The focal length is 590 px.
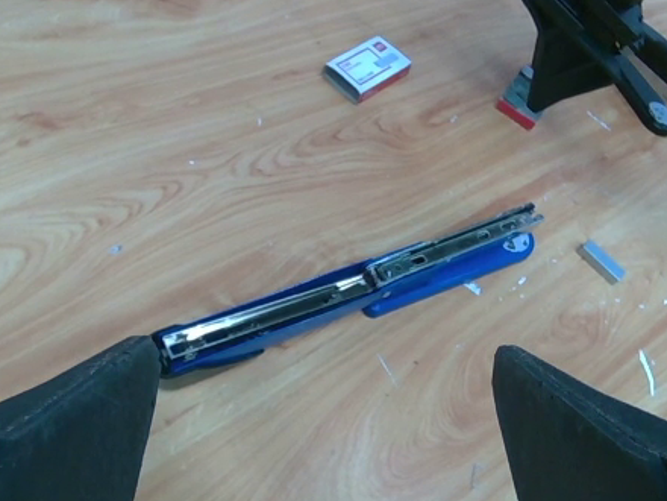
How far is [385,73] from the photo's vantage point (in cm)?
48.3

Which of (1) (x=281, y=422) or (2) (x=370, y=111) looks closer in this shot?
(1) (x=281, y=422)

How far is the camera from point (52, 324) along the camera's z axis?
0.312 meters

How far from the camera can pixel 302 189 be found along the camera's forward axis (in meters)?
0.411

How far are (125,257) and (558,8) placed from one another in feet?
1.088

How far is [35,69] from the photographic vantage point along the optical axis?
40.0 cm

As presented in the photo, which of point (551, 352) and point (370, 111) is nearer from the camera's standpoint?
point (551, 352)

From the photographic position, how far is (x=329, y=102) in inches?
18.26

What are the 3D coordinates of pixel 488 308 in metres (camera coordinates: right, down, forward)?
(0.105, 0.040, 0.401)

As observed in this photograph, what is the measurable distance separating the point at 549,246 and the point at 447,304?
0.110m

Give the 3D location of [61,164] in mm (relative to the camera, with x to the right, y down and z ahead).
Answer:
(-169, -53, 366)

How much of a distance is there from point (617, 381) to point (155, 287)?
31.0cm

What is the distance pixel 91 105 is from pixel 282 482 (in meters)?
0.273

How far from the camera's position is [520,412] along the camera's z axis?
0.411 ft

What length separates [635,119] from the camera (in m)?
0.572

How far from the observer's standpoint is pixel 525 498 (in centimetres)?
12.2

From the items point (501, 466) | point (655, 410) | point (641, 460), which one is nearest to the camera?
point (641, 460)

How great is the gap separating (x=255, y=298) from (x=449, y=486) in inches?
6.12

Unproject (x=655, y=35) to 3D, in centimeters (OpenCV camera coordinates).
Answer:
(30.4, -20.2, 57.0)

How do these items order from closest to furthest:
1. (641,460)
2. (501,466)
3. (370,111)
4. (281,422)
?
(641,460) < (281,422) < (501,466) < (370,111)

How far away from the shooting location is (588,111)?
0.556m

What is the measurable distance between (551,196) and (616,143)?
117 millimetres

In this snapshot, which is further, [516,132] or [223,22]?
[516,132]
